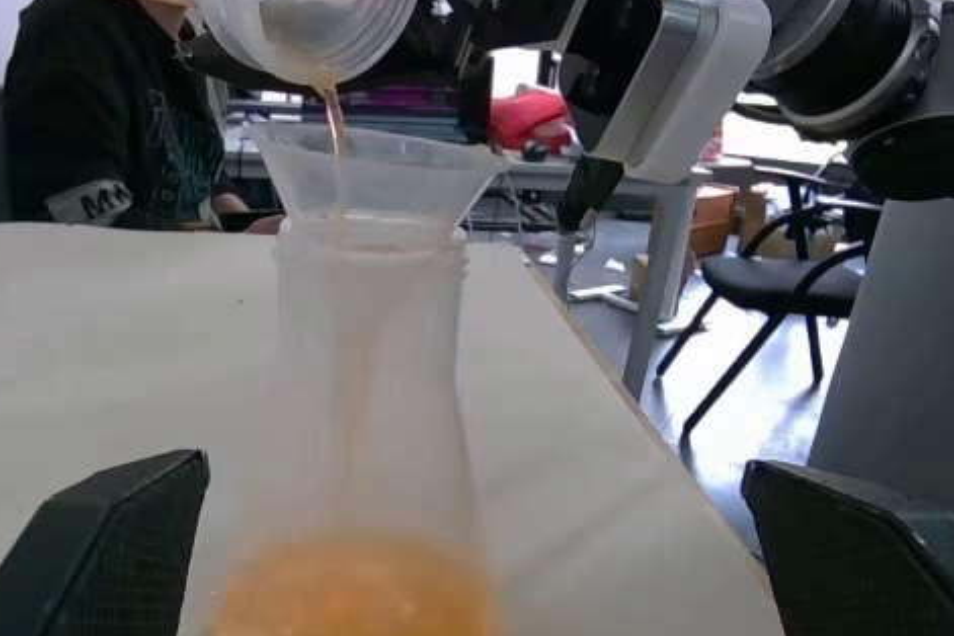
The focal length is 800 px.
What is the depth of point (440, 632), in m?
0.24
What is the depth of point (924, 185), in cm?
33.7
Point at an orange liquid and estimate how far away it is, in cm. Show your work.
Position in the image: (355, 630)
Endpoints: (213, 632), (489, 632)
Span in pixels = 489 − 213 = 276 px
True span ≈ 8.3 cm
Depth = focal length × true span ÷ span in pixels = 800 × 8.3 ÷ 276 = 24.1 cm
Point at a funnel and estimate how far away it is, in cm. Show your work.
Position in the image: (436, 185)
Endpoints: (267, 167), (480, 193)
Span in pixels = √((480 − 267)² + (193 − 167)²) = 215 px
True span ≈ 4.5 cm
Depth = focal length × true span ÷ span in pixels = 800 × 4.5 ÷ 215 = 16.7 cm
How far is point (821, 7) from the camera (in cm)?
27.7
